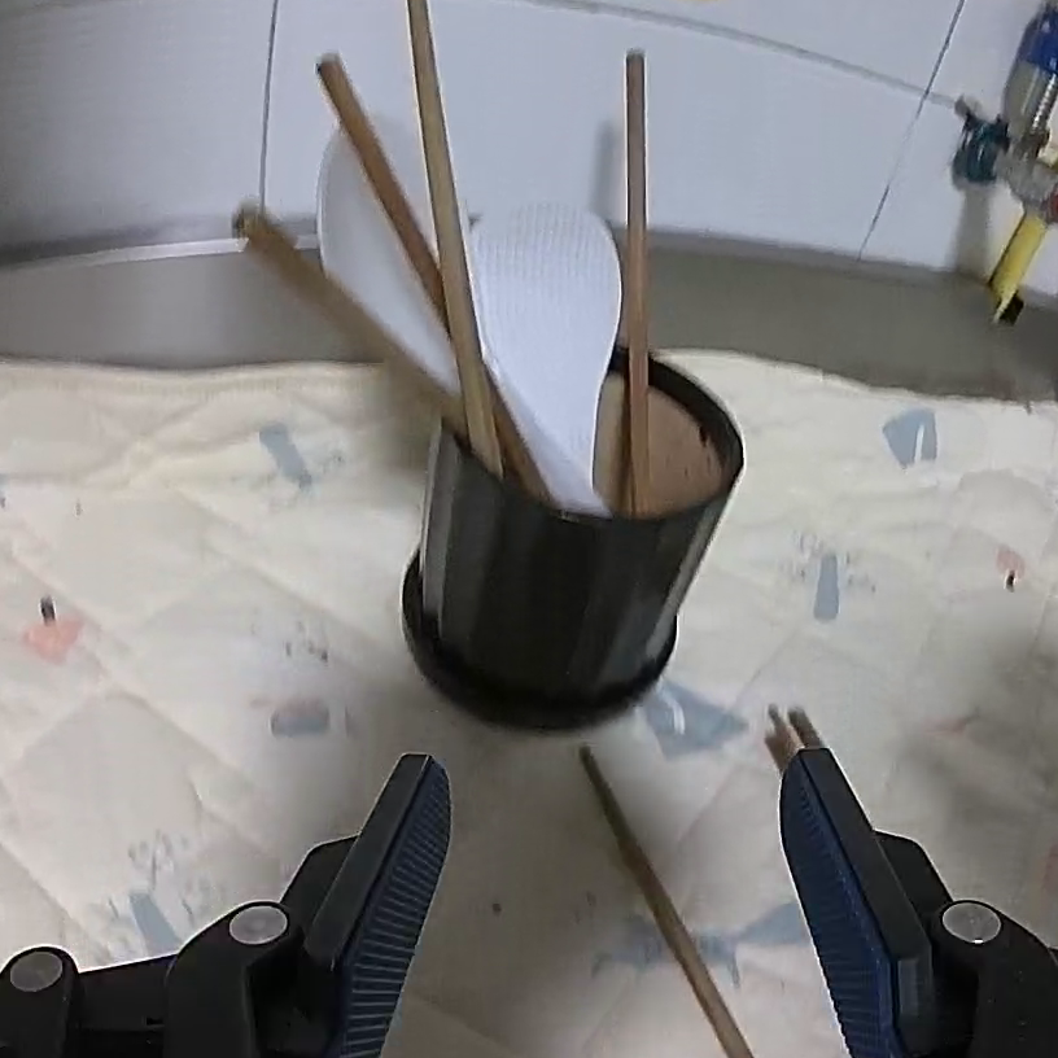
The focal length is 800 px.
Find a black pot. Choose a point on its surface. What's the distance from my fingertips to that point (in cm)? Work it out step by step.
Where the fingertips would meet: at (612, 767), depth ≈ 13.1 cm
Black pot: at (536, 616), depth ≈ 26.0 cm
Ahead = object depth - fingertip depth = 26.0 - 13.1 = 12.9 cm
Right of the fingertips ≈ -2.5 cm
Down from the fingertips ≈ -1.6 cm
Total distance = √(ahead² + right² + down²) = √(12.9² + (-2.5)² + (-1.6)²) = 13.2 cm
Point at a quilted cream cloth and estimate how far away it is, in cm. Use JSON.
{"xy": [104, 668], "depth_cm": 26.4}
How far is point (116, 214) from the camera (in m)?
0.277
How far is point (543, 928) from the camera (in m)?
0.246
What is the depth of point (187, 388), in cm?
31.5
